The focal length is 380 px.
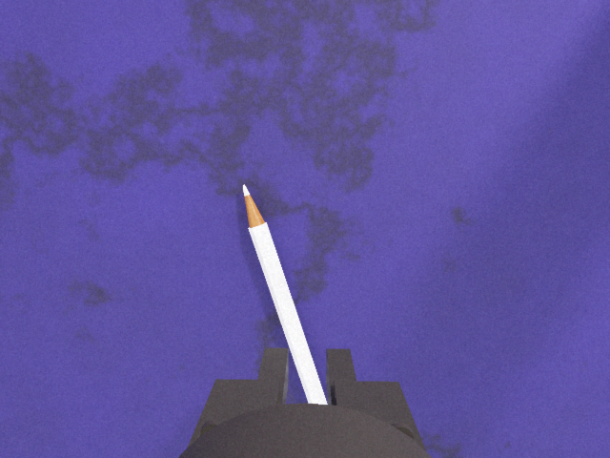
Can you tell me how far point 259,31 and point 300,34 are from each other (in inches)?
0.64

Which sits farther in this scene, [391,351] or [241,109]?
[391,351]

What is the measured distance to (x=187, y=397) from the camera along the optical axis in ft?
0.57

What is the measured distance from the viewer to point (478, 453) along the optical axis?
7.35 inches

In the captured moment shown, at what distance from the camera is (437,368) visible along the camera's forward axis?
0.585 ft

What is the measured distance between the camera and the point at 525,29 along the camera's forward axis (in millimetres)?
157

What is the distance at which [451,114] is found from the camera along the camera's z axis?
0.527 feet

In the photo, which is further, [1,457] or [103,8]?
[1,457]

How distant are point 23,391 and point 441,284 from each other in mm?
192

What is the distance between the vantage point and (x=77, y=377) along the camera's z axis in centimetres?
16.8

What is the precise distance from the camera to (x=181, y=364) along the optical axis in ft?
0.56

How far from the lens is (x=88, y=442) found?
0.567 ft

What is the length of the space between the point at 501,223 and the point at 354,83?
90 millimetres

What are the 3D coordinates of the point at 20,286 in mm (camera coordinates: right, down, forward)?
(-120, 24, 160)

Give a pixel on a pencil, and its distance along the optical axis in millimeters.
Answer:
(283, 302), 161 millimeters

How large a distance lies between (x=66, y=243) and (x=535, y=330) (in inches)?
8.40

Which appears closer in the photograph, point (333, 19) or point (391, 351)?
point (333, 19)

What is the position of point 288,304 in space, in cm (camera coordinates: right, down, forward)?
(-0.7, 3.2, 16.1)
